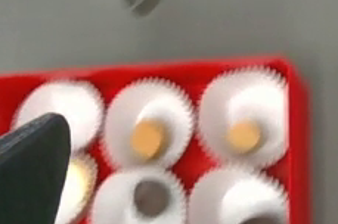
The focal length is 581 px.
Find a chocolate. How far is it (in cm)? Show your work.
Location: (151, 199)
Endpoints: (151, 179), (151, 217)
Apparent size = 217 - 179 = 38 px
Real size ≈ 2.8 cm
Distance from the camera = focal length * real size / apparent size = 581 * 2.8 / 38 = 42.8 cm
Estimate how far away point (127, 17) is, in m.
0.508
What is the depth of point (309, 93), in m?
0.440
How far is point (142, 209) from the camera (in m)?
0.433
